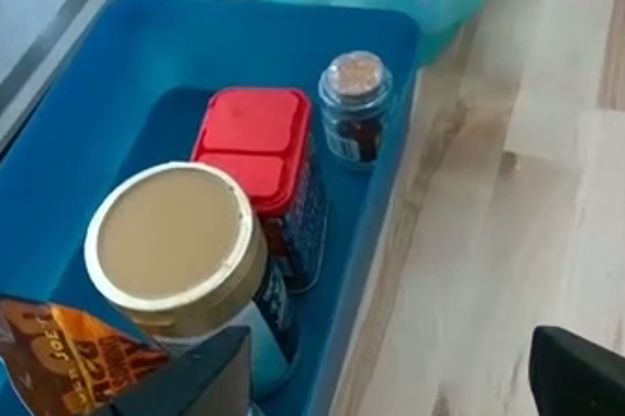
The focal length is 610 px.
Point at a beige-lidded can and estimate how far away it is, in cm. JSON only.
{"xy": [172, 247], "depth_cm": 20.6}
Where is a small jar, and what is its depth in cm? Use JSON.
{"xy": [353, 99], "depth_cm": 30.0}
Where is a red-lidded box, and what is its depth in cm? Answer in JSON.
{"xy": [254, 144], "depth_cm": 25.7}
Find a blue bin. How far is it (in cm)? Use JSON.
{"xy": [73, 146], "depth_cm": 33.8}
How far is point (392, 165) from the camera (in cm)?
30.3
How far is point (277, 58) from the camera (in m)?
0.354
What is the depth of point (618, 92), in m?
0.353
